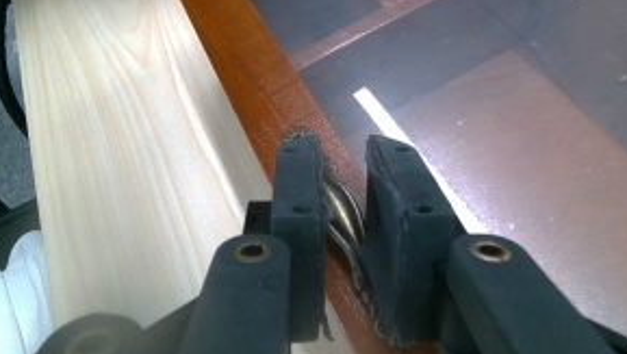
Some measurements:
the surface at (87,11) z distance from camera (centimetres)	28.8
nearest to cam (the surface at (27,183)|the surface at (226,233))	surface at (226,233)
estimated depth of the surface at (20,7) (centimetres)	30.6
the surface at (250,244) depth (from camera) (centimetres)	7.3
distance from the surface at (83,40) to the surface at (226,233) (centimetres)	16.8
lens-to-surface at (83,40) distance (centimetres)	27.4
